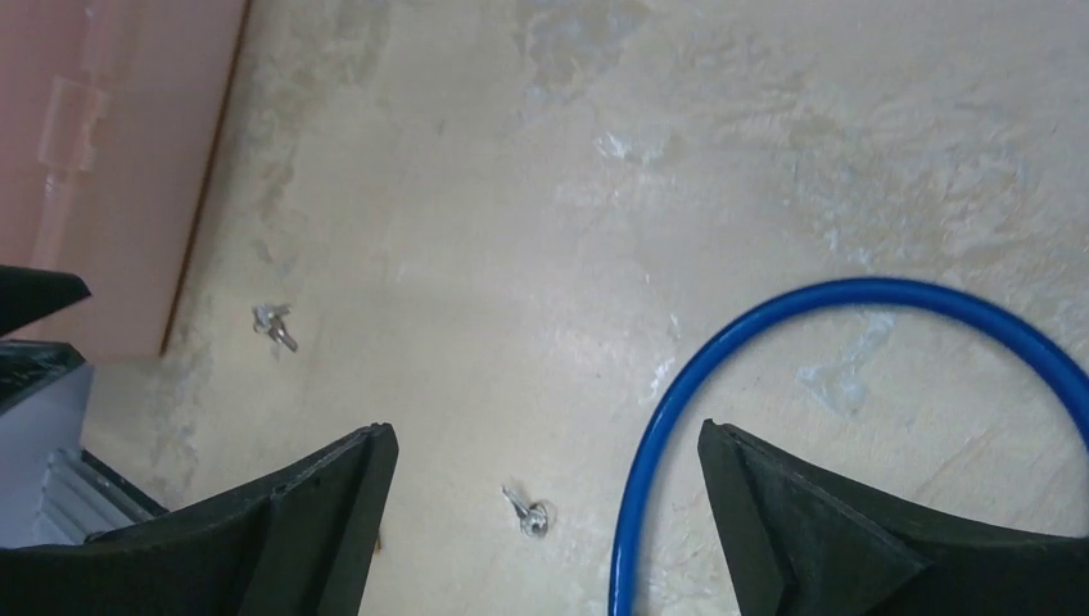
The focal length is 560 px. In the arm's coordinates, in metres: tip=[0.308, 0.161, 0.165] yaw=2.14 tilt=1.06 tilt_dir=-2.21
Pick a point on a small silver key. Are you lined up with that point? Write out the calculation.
Small silver key: at (531, 512)
Spot straight below the gripper: (711, 405)
Error right in the image ≈ -0.106 m
Error up in the image ≈ -0.062 m
Image right, in the arm's axes = (cos(yaw), sin(yaw)) = (cos(2.14), sin(2.14)) = (-0.539, 0.842)
Image up, in the arm's axes = (-sin(yaw), cos(yaw)) = (-0.842, -0.539)
Move = error right × image right + error up × image up = -0.106 × (-0.539, 0.842) + (-0.062) × (-0.842, -0.539) = (0.109, -0.056) m
Target = tip + move = (0.308, 0.161) + (0.109, -0.056) = (0.417, 0.105) m
Distance to move = √(0.109² + (-0.056)²) = 0.123 m
Lined up (within 0.02 m)? 0.123 ≥ 0.02, so no
